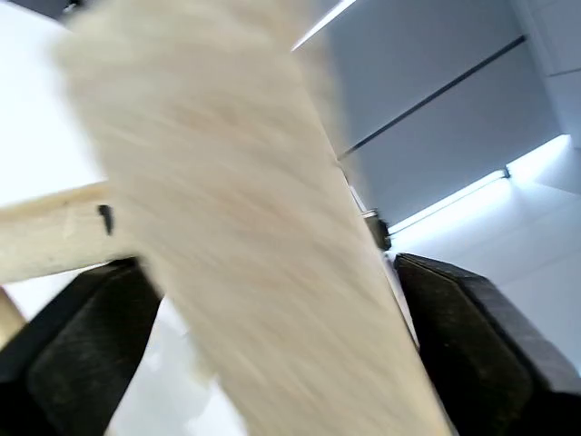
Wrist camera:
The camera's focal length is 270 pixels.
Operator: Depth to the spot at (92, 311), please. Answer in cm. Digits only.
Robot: 5.9
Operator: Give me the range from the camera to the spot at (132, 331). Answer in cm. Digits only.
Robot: 7.2
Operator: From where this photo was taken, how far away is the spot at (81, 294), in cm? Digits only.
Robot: 6.1
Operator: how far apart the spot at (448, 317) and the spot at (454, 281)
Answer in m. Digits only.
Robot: 0.009
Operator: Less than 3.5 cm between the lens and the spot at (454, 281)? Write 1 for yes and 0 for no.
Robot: 0
